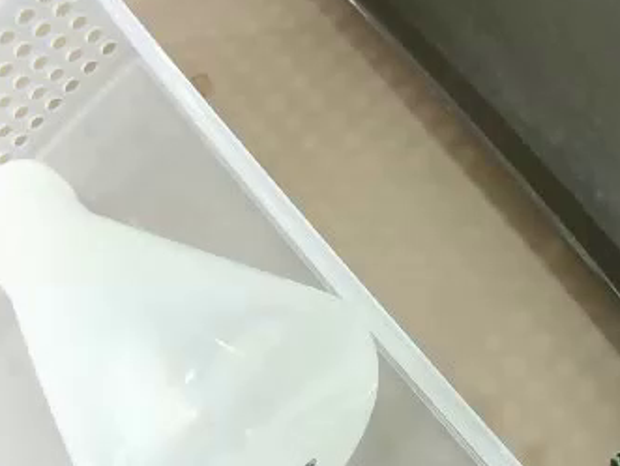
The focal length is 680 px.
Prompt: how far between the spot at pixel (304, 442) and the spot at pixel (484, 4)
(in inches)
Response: Around 7.3 in.

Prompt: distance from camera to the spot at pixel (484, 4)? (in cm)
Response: 26.2 cm from the camera.

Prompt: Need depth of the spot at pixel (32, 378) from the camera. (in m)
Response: Estimated at 0.288 m.

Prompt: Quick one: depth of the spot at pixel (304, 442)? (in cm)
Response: 19.2 cm.

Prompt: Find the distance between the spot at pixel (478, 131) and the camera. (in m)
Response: That's 0.240 m.

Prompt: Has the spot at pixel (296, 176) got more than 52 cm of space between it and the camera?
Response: no

